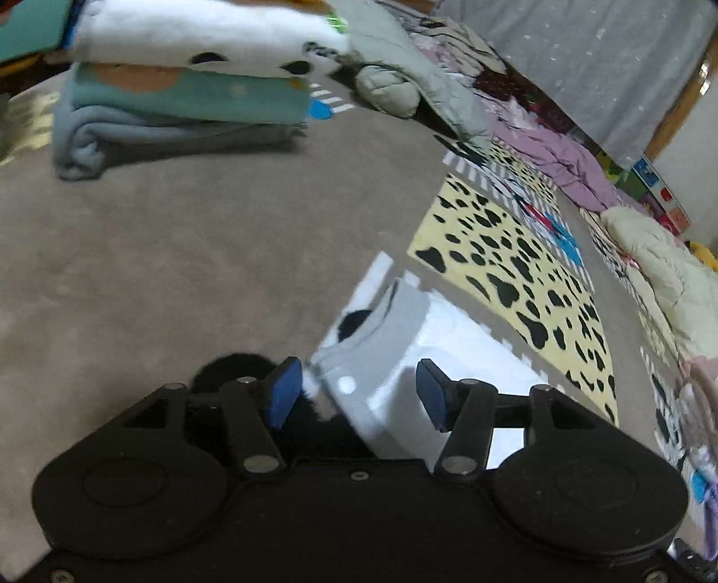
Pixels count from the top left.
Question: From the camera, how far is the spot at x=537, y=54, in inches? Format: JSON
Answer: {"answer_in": 40.6}

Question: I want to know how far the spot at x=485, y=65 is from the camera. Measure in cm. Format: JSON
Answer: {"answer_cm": 102.9}

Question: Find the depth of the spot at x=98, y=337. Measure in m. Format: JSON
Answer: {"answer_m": 0.113}

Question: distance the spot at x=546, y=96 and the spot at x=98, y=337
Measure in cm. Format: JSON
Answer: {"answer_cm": 168.5}

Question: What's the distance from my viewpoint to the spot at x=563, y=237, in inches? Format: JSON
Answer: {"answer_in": 22.3}

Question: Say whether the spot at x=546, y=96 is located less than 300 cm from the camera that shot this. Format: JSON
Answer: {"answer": true}

